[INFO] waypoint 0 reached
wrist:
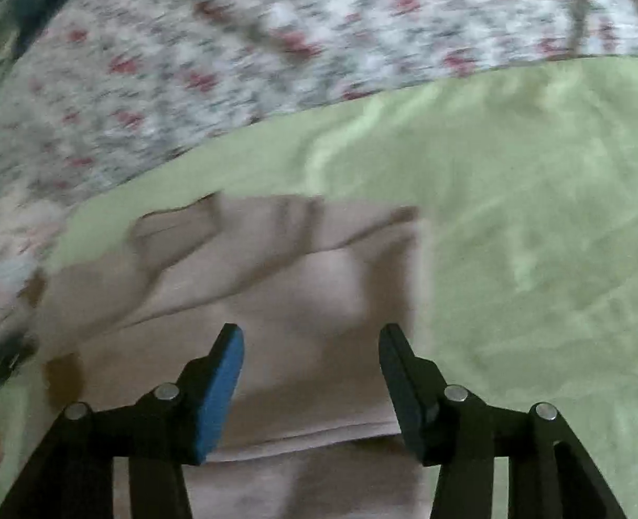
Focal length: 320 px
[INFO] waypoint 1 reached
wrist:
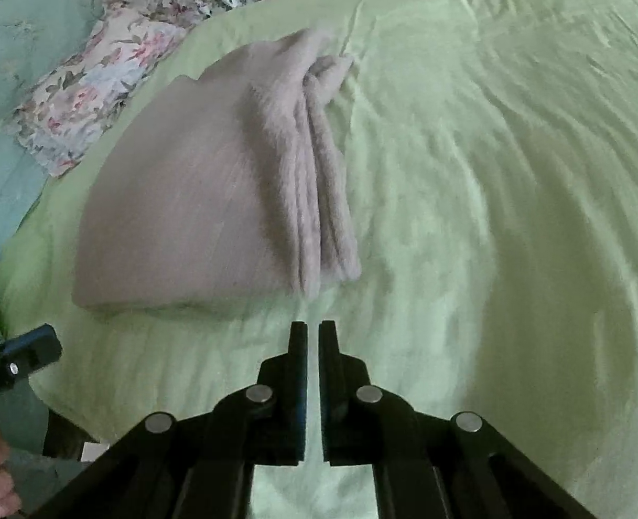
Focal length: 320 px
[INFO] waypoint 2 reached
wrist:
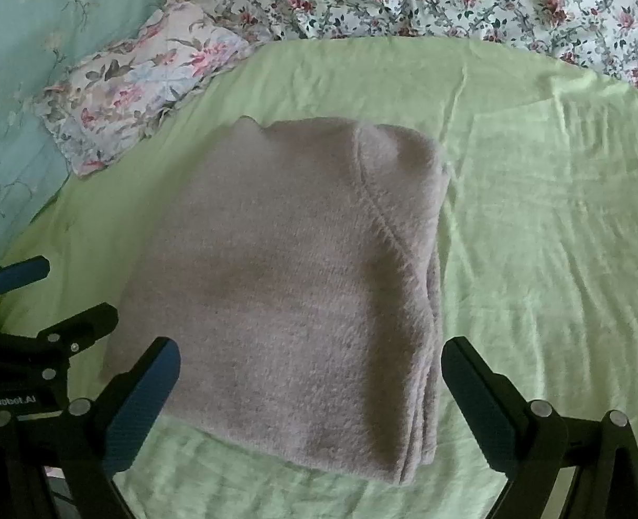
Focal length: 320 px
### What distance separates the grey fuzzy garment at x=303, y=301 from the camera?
About 183 millimetres.

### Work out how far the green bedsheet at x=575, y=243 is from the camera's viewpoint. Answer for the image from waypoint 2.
About 212 millimetres.

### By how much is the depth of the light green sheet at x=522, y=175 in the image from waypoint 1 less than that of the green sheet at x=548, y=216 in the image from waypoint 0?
30 millimetres.

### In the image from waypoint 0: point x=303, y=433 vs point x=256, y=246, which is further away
Point x=256, y=246.

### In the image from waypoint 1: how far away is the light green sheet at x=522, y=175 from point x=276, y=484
About 221 millimetres.

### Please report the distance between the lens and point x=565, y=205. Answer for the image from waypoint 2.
About 234 millimetres.

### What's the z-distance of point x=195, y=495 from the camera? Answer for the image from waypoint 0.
About 173 millimetres.

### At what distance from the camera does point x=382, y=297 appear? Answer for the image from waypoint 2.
About 175 millimetres.

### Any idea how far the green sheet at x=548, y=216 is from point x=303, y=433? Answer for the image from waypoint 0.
About 222 millimetres.

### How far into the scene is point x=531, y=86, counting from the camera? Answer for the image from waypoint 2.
About 317 millimetres.

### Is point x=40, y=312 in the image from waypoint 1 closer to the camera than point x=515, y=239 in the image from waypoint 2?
No.

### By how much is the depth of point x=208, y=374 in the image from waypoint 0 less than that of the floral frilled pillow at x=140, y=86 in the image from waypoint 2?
367 millimetres.

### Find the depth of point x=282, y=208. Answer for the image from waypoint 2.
About 224 millimetres.

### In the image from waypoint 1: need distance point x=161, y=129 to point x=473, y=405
About 286 millimetres.

